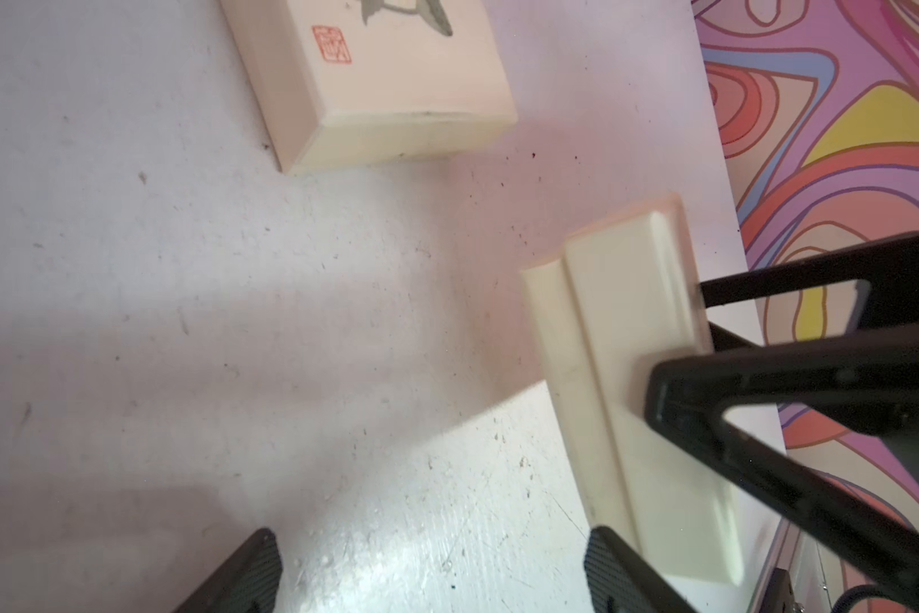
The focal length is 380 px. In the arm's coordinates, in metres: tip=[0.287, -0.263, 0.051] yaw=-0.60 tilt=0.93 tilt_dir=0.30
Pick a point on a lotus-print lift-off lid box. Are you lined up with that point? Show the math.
Lotus-print lift-off lid box: at (378, 79)
Spot straight below the gripper: (357, 522)
Gap right in the image: about -0.021 m, ignoring height (the point only appears right of the landing spot because of the viewpoint)
Gap up in the image: about 0.117 m
Image right, in the arm's axes = (cos(yaw), sin(yaw)) = (cos(-0.60), sin(-0.60)) = (0.825, -0.565)
Image up, in the arm's axes = (-sin(yaw), cos(yaw)) = (0.565, 0.825)
Move = gap right * image right + gap up * image up = -0.021 * (0.825, -0.565) + 0.117 * (0.565, 0.825) = (0.049, 0.108) m
New position = tip + move = (0.287, -0.263) + (0.049, 0.108) = (0.336, -0.155) m
Length of the move = sqrt(0.049^2 + 0.108^2) = 0.119 m
Lined up (within 0.02 m)? 0.119 >= 0.02, so no
